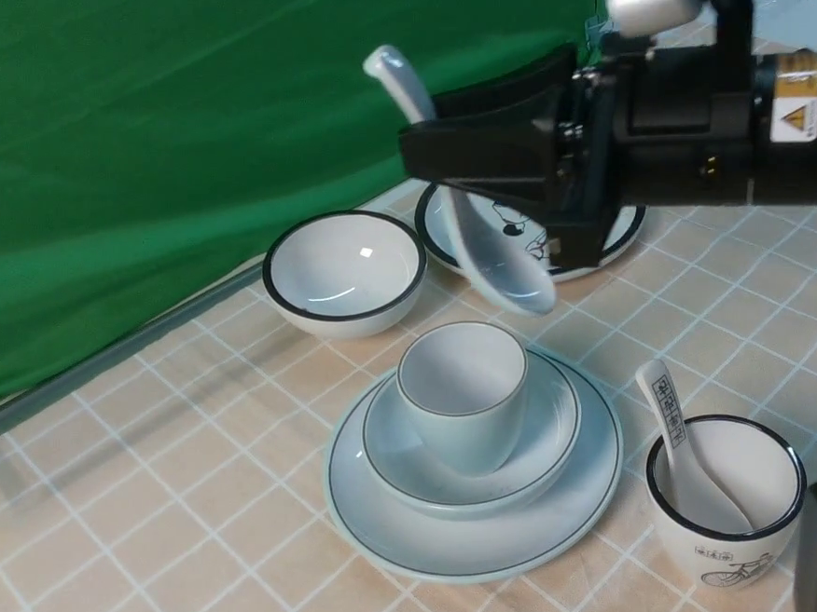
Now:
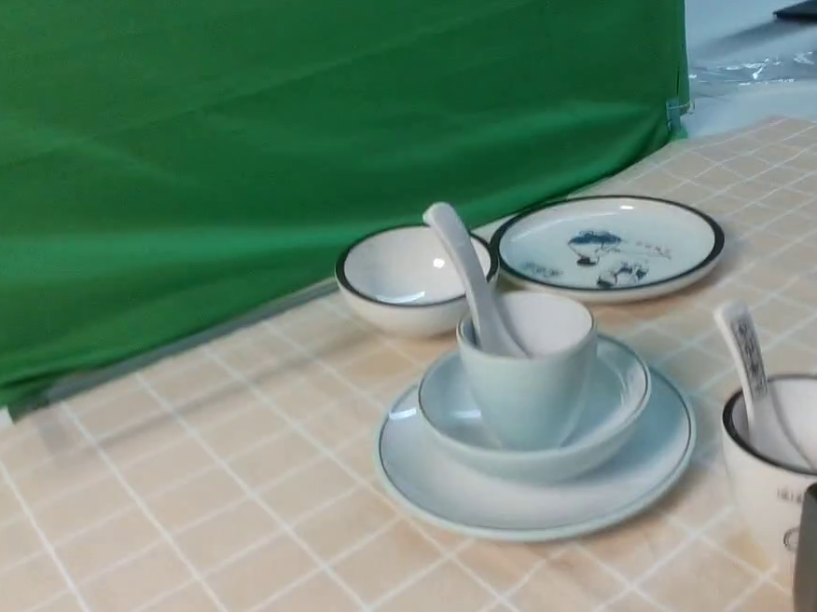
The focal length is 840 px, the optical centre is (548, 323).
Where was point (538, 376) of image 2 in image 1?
[477, 432]
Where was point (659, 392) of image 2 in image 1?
[589, 402]
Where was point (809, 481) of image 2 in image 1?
[722, 548]
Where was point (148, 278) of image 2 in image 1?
[68, 292]
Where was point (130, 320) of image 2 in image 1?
[56, 336]
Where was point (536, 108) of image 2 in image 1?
[450, 53]
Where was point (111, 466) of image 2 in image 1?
[69, 508]
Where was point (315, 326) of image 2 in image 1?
[247, 324]
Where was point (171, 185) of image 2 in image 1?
[76, 199]
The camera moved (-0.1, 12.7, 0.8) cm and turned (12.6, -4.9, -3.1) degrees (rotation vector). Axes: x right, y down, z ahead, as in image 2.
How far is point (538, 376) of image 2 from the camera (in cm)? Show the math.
Same point in image 1: (477, 432)
Lens distortion: small
With the camera's turn undone = (477, 432) rotated by (-12.6, 4.9, 3.1) degrees = (536, 625)
Shift in y = 625 − 376 = 249 px
Pixels from centre = 625 − 323 = 302 px
Depth = (focal length × move down − pixels from centre × move ahead) / shift = (840 × 12.7 − 302 × 0.8) / 249 = (10668 − 241.6) / 249 = 10426.4 / 249 = 41.9 cm
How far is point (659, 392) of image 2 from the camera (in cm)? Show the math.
Same point in image 1: (589, 402)
Lens distortion: small
With the camera's turn undone = (589, 402) rotated by (-12.6, 4.9, 3.1) degrees = (656, 601)
Shift in y = 601 − 392 = 209 px
Pixels from centre = 601 − 323 = 278 px
Depth = (focal length × move down − pixels from centre × move ahead) / shift = (840 × 12.7 − 278 × 0.8) / 209 = (10668 − 222.4) / 209 = 10445.6 / 209 = 50.0 cm
